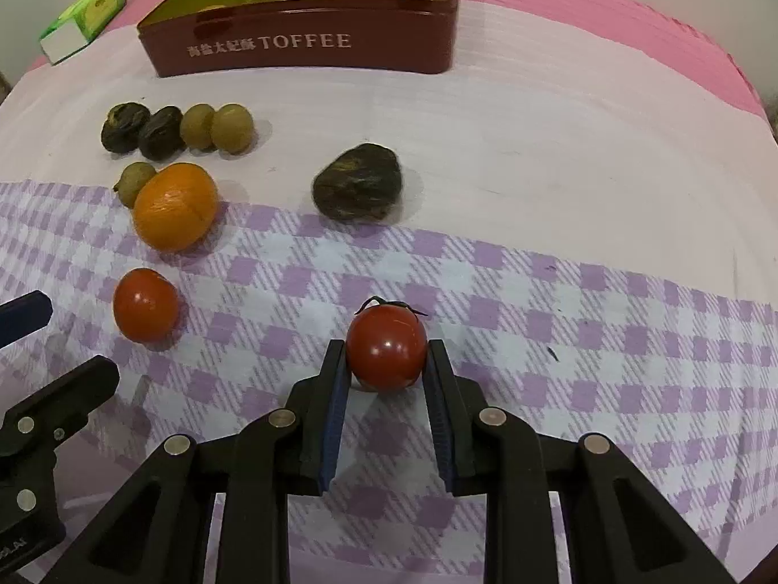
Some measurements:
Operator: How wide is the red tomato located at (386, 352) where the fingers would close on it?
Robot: 0.026 meters
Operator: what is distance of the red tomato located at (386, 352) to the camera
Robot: 0.107 meters
